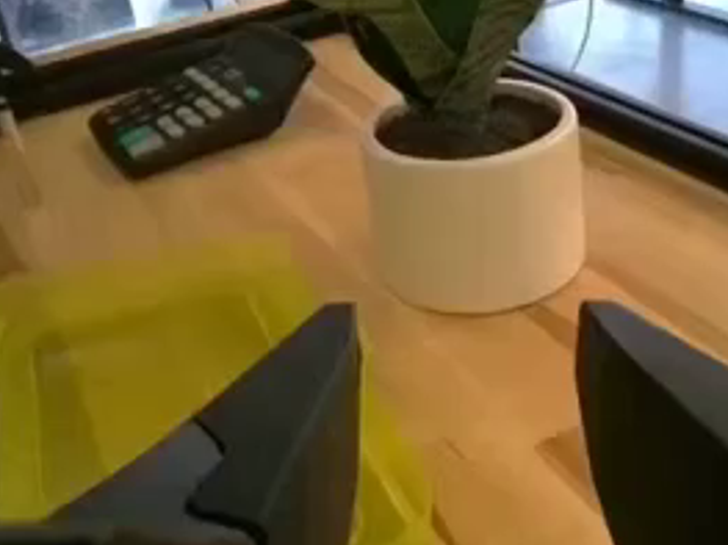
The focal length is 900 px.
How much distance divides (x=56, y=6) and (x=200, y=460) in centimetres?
341.5

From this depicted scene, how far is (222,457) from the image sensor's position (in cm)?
6.9

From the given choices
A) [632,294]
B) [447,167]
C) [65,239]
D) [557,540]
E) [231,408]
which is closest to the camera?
[231,408]

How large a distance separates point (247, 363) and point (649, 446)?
12.37 inches

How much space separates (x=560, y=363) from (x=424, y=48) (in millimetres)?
136

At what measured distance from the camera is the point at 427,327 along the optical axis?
1.281 feet

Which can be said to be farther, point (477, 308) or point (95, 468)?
point (477, 308)

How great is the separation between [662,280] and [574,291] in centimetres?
3.9

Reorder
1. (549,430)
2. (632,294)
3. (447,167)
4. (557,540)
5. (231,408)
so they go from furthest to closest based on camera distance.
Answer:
(632,294) → (447,167) → (549,430) → (557,540) → (231,408)

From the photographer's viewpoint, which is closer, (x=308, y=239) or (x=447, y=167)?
(x=447, y=167)

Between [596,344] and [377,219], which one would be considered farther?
[377,219]

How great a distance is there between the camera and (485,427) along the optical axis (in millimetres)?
334

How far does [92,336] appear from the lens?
0.423 metres

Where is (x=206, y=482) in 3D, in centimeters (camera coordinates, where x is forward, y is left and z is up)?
(6.6, 1.1, -1.5)

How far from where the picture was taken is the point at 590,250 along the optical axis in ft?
1.394

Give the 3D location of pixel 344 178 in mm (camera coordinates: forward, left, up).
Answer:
(526, 11, 56)

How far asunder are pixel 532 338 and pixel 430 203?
70 mm

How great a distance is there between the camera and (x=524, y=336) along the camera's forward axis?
0.377 metres

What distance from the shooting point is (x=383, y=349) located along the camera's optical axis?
0.382 meters

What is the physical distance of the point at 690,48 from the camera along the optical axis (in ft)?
9.963

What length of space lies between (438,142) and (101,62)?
443 millimetres

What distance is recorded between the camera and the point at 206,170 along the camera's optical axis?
1.854ft

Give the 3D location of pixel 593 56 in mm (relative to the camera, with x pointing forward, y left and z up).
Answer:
(3092, -812, 763)
